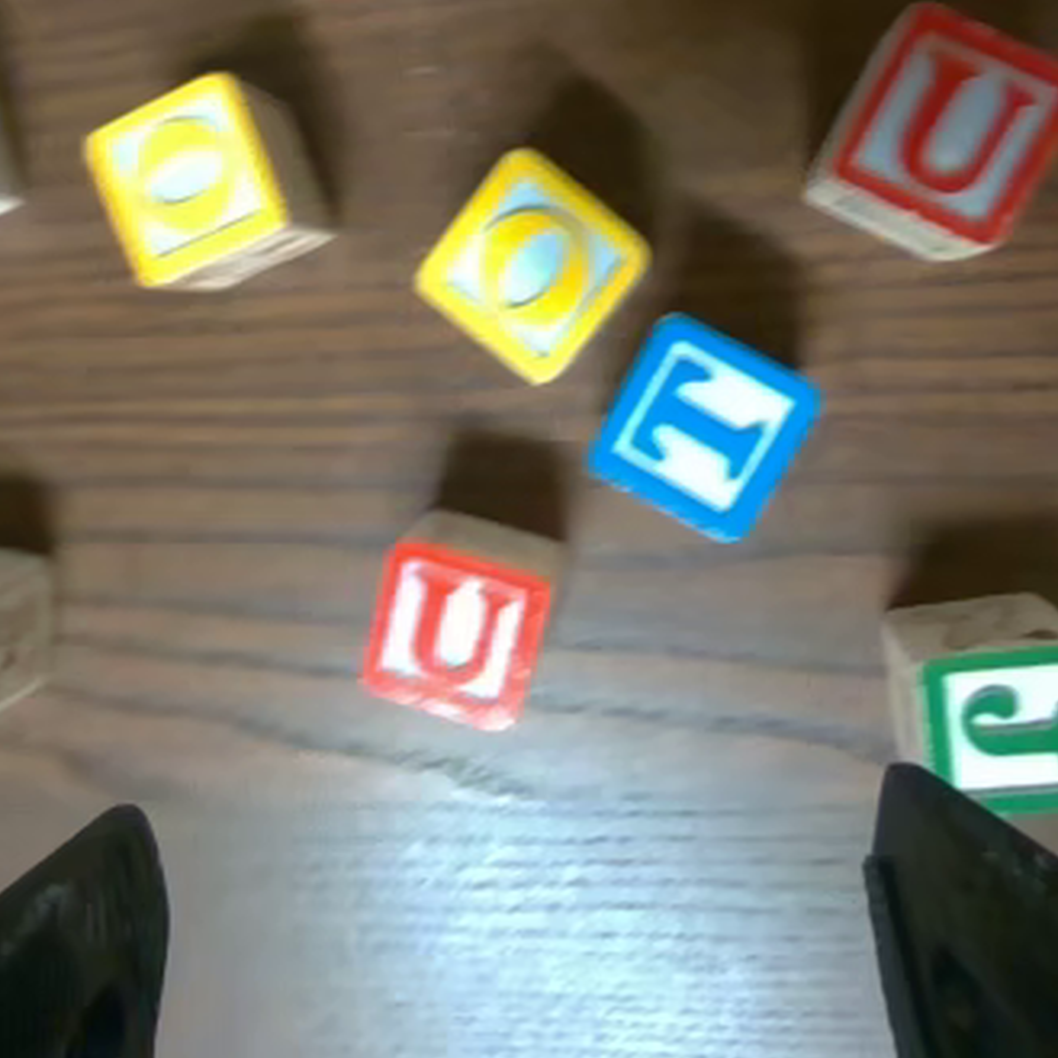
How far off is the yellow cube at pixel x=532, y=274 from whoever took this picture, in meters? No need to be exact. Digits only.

0.18

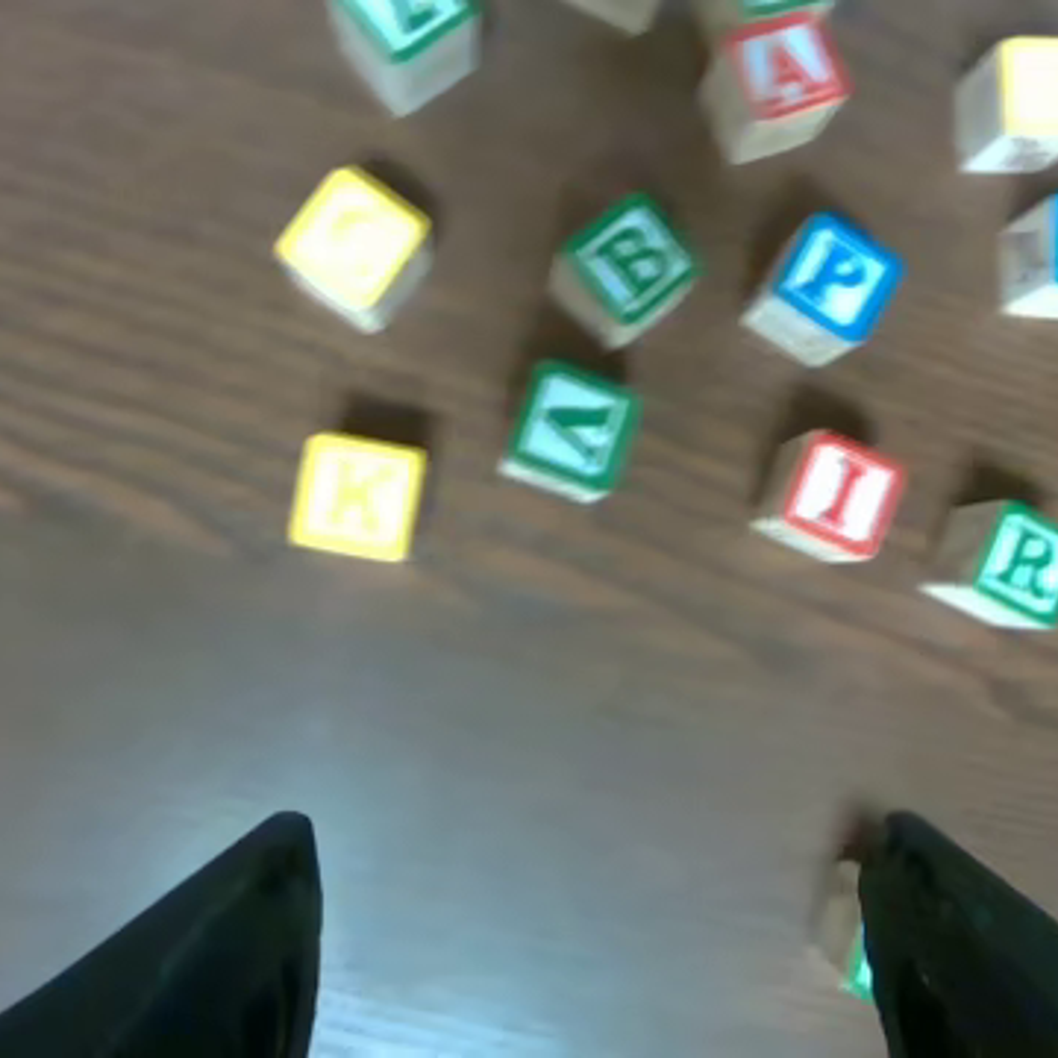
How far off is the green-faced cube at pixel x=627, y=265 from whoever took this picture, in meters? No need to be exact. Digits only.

0.27

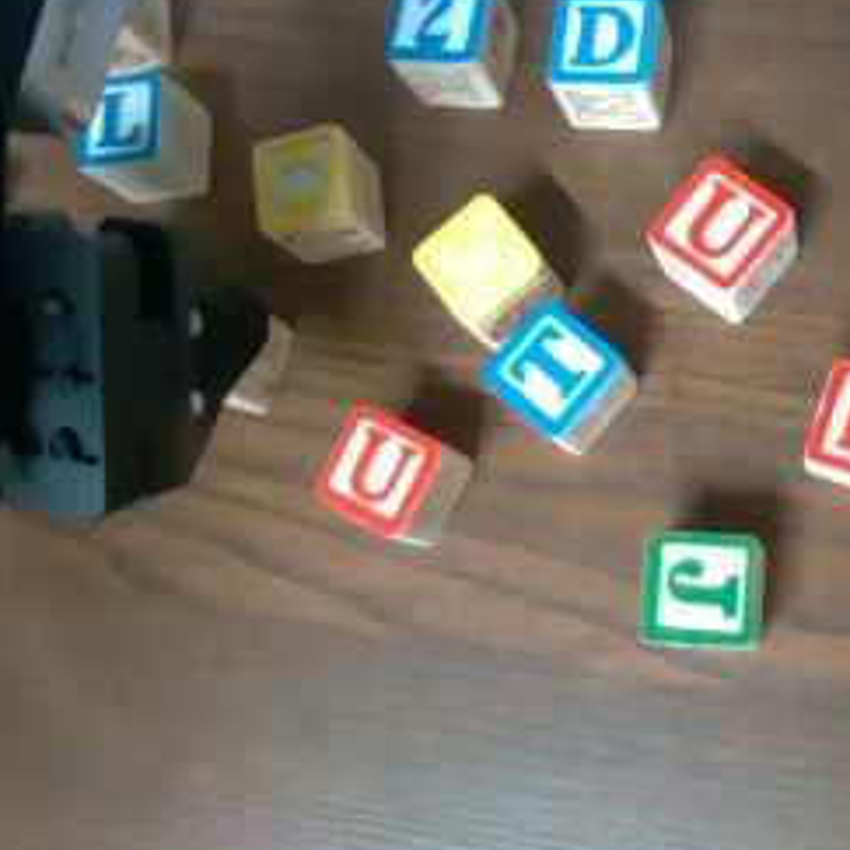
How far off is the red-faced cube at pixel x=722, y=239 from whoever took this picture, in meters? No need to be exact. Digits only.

0.31

